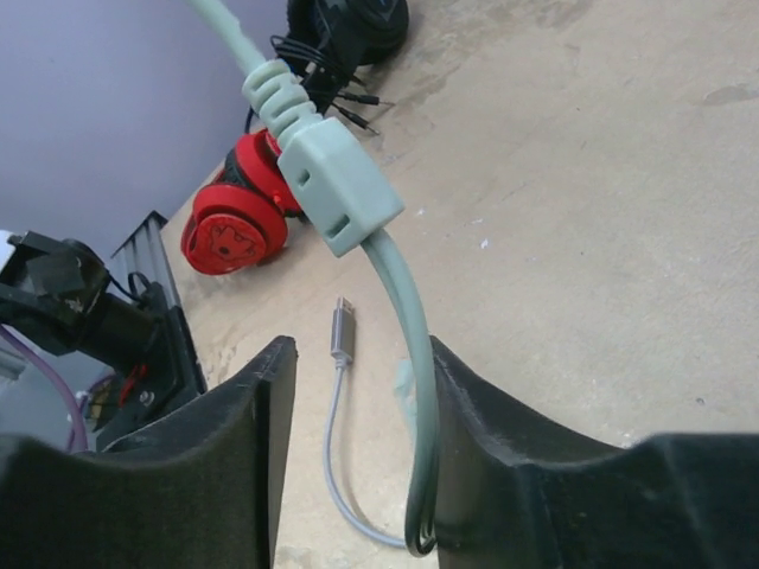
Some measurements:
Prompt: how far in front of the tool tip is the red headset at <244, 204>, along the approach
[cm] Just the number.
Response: 24.3

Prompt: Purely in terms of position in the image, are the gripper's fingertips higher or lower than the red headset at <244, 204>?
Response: lower

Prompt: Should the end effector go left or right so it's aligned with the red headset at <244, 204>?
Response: left

